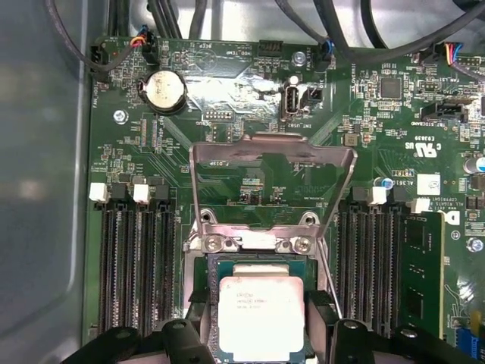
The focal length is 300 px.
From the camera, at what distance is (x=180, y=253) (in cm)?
15.9

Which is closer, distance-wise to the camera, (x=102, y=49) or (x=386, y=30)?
(x=102, y=49)

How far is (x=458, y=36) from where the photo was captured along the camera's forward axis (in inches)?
7.16

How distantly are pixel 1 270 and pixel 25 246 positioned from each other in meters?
0.014

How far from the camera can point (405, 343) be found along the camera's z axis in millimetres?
95

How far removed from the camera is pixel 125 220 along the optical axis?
156 mm

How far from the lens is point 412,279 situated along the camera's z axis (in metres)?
0.149

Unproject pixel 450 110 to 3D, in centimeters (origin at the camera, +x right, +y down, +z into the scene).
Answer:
(11.1, -4.0, 15.9)

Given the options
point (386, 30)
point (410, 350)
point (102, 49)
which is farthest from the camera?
point (386, 30)

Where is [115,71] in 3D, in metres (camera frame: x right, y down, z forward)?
(-0.069, -0.062, 0.161)

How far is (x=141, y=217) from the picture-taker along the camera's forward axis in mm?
156

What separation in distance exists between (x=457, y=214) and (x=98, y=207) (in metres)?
0.193

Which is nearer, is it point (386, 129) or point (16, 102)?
point (16, 102)

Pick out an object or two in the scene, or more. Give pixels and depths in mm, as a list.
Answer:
- cpu [262,315]: 148 mm
- socket [254,242]: 157 mm

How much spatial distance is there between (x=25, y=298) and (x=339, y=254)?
14.6 cm

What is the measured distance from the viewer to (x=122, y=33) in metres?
0.176

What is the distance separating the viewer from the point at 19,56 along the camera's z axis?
110 millimetres

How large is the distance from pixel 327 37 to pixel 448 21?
10.2 centimetres
